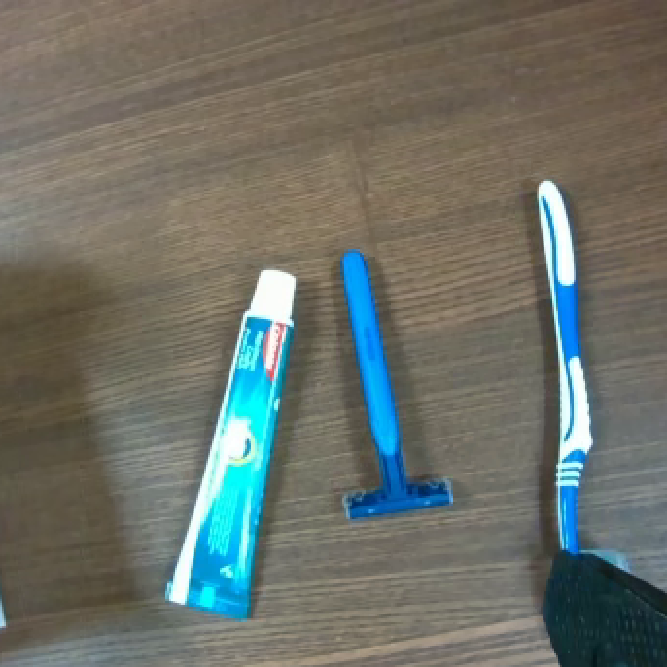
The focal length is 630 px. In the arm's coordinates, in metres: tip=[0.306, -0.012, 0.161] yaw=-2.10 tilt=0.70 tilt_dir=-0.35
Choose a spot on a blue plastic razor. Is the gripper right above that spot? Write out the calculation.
Blue plastic razor: pixel (403, 496)
Where the gripper would land: (324, 539)
Gap right in the picture ≈ 0.032 m
Gap up in the picture ≈ 0.016 m
Picture right, in the arm's axes = (cos(yaw), sin(yaw)) = (cos(-2.10), sin(-2.10)) = (-0.505, -0.863)
Picture up, in the arm's axes = (-sin(yaw), cos(yaw)) = (0.863, -0.505)
Move = gap right × picture right + gap up × picture up = 0.032 × (-0.505, -0.863) + 0.016 × (0.863, -0.505) = (-0.002, -0.036) m
New position = tip + move = (0.306, -0.012) + (-0.002, -0.036) = (0.304, -0.048) m
Distance to move = √((-0.002)² + (-0.036)²) = 0.036 m
Lined up (within 0.02 m)? 0.036 ≥ 0.02, so no
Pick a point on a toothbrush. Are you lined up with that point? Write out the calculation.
Toothbrush: pixel (553, 216)
Where the gripper would land: (324, 539)
Gap right in the picture ≈ 0.101 m
Gap up in the picture ≈ 0.132 m
Picture right, in the arm's axes = (cos(yaw), sin(yaw)) = (cos(-2.10), sin(-2.10)) = (-0.505, -0.863)
Picture up, in the arm's axes = (-sin(yaw), cos(yaw)) = (0.863, -0.505)
Move = gap right × picture right + gap up × picture up = 0.101 × (-0.505, -0.863) + 0.132 × (0.863, -0.505) = (0.063, -0.154) m
New position = tip + move = (0.306, -0.012) + (0.063, -0.154) = (0.369, -0.166) m
Distance to move = √(0.063² + (-0.154)²) = 0.166 m
Lined up (within 0.02 m)? 0.166 ≥ 0.02, so no
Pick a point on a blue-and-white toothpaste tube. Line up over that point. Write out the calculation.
Blue-and-white toothpaste tube: pixel (209, 586)
Where the gripper would land: (324, 539)
Gap right in the picture ≈ -0.046 m
Gap up in the picture ≈ -0.019 m
Picture right, in the arm's axes = (cos(yaw), sin(yaw)) = (cos(-2.10), sin(-2.10)) = (-0.505, -0.863)
Picture up, in the arm's axes = (-sin(yaw), cos(yaw)) = (0.863, -0.505)
Move = gap right × picture right + gap up × picture up = -0.046 × (-0.505, -0.863) + (-0.019) × (0.863, -0.505) = (0.007, 0.049) m
New position = tip + move = (0.306, -0.012) + (0.007, 0.049) = (0.313, 0.037) m
Distance to move = √(0.007² + 0.049²) = 0.049 m
Already lined up (within 0.02 m)? 0.049 ≥ 0.02, so no
